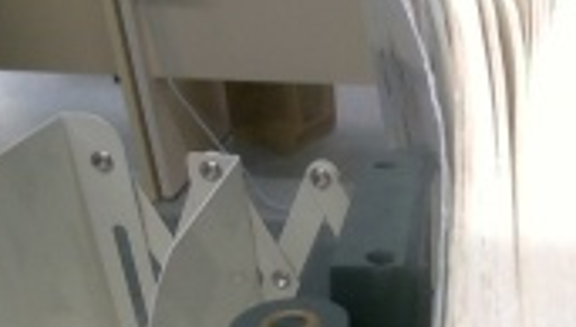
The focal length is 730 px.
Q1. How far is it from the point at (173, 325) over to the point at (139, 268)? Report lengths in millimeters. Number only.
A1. 88

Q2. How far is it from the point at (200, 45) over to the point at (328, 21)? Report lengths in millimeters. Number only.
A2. 299

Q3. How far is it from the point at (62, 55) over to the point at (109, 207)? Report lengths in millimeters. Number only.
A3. 1510

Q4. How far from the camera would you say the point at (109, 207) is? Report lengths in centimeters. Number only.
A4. 34.5

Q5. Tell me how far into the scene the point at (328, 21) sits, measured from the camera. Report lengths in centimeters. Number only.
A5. 152.9

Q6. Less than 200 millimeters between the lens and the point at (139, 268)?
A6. No

